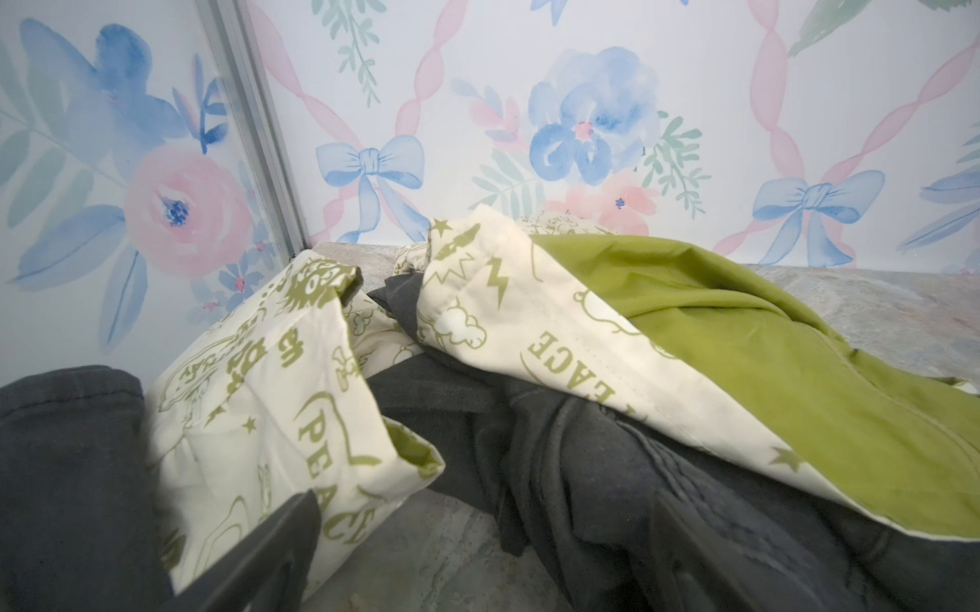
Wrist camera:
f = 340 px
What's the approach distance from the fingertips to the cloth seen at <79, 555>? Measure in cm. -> 2.3cm.
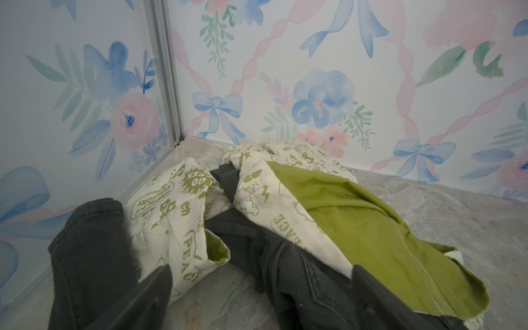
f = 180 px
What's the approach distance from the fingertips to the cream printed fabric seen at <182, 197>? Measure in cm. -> 11.4cm.
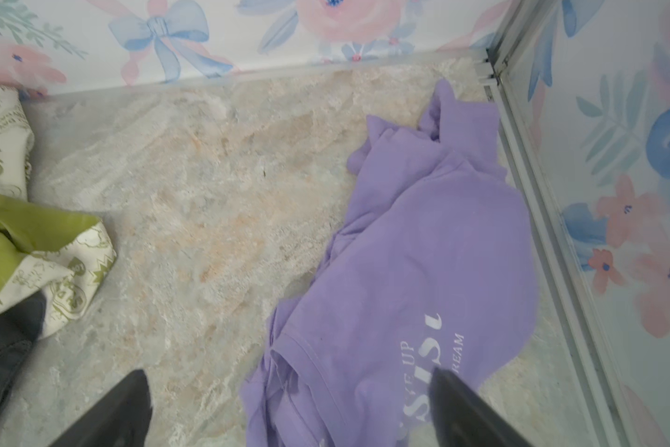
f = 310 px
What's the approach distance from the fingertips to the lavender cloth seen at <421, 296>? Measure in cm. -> 18.2cm.
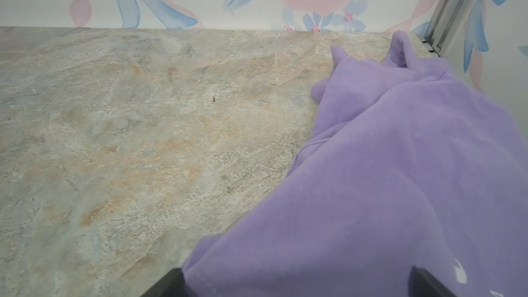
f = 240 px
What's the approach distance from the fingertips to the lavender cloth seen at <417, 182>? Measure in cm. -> 7.6cm.
